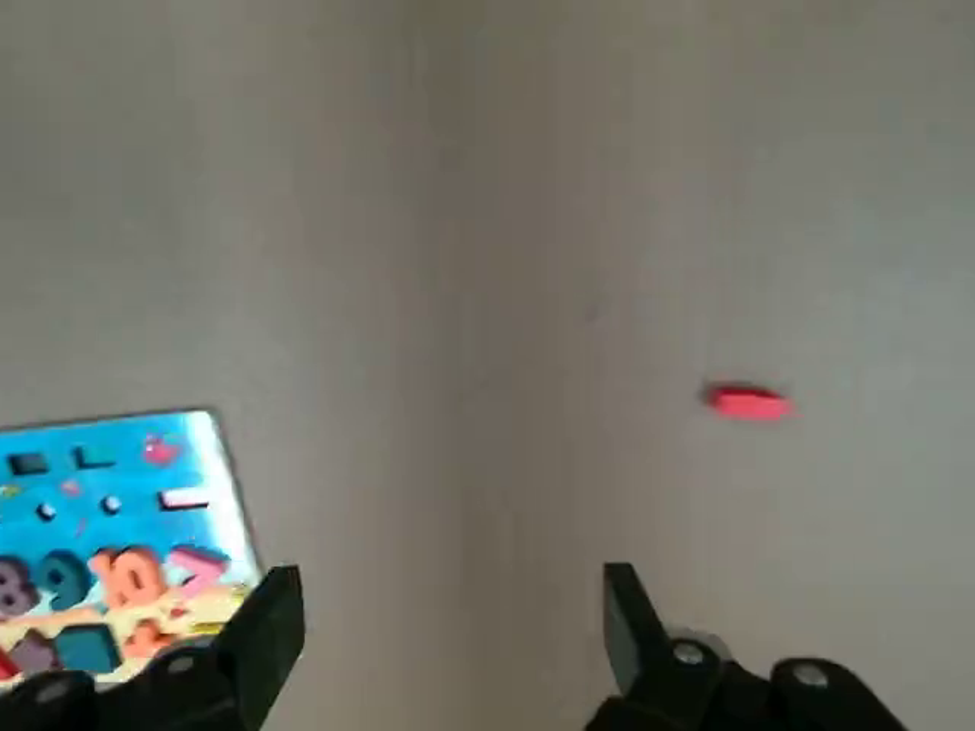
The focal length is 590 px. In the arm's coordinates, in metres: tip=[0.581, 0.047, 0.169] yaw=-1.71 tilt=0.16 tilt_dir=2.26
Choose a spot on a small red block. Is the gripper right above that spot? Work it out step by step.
Small red block: pixel (736, 402)
Where the gripper would land: (509, 396)
Offset right in the picture ≈ 0.115 m
Offset up in the picture ≈ 0.003 m
Picture right, in the arm's axes = (cos(yaw), sin(yaw)) = (cos(-1.71), sin(-1.71)) = (-0.139, -0.990)
Picture up, in the arm's axes = (-sin(yaw), cos(yaw)) = (0.990, -0.139)
Move = offset right × picture right + offset up × picture up = 0.115 × (-0.139, -0.990) + 0.003 × (0.990, -0.139) = (-0.013, -0.114) m
New position = tip + move = (0.581, 0.047) + (-0.013, -0.114) = (0.568, -0.067) m
Distance to move = √((-0.013)² + (-0.114)²) = 0.115 m
Lined up (within 0.02 m)? 0.115 ≥ 0.02, so no
